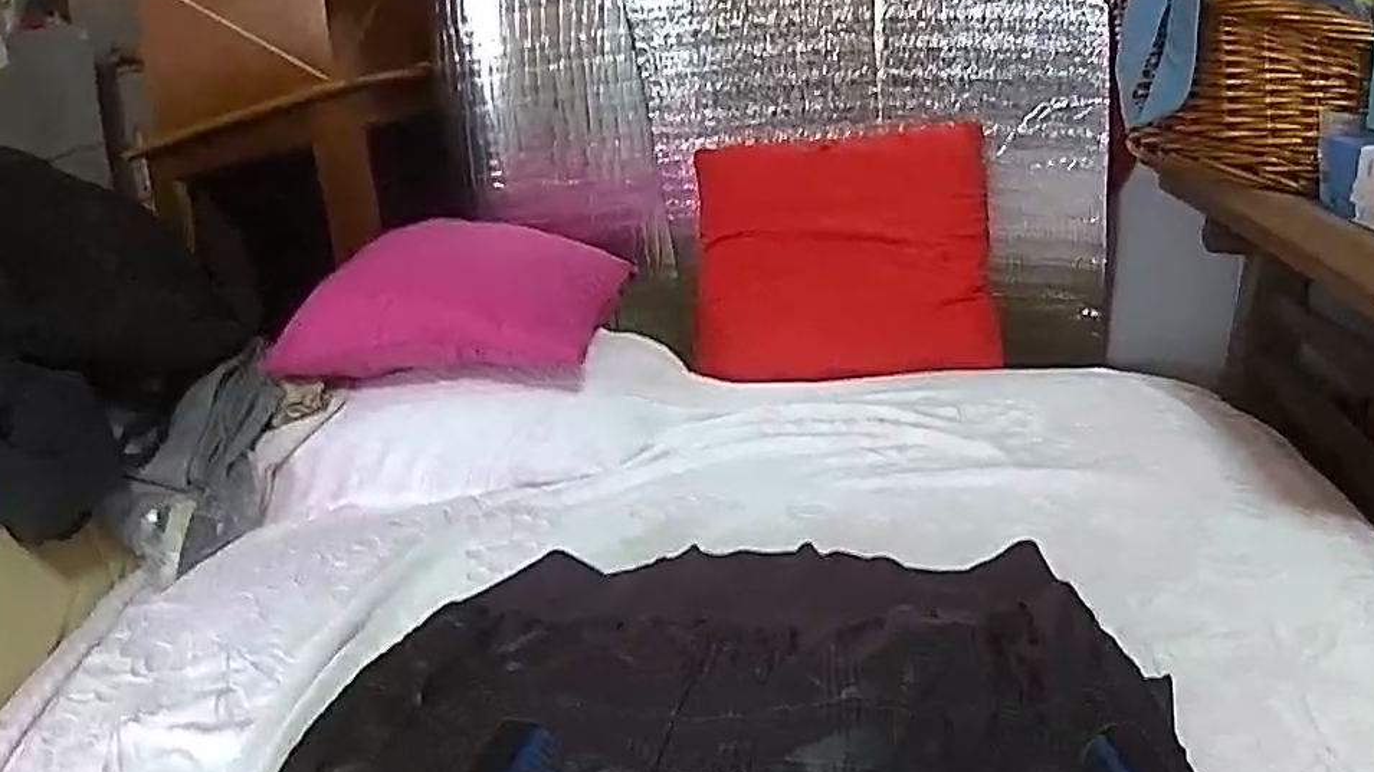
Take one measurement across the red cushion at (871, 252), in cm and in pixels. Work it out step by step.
Actual span ≈ 39.2 cm
Opposite edges: (699, 266), (988, 244)
Span in the image = √((988 - 699)² + (266 - 244)²) = 290 px
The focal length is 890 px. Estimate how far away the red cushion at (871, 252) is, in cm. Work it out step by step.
Distance = focal length · actual span / span in the image = 890 · 39.2 / 290 = 120.3 cm
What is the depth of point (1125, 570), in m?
0.653
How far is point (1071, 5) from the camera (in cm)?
105.2
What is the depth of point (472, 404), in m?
0.919
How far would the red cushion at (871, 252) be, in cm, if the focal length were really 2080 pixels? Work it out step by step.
Distance = focal length · actual span / span in the image = 2080 · 39.2 / 290 = 281.2 cm
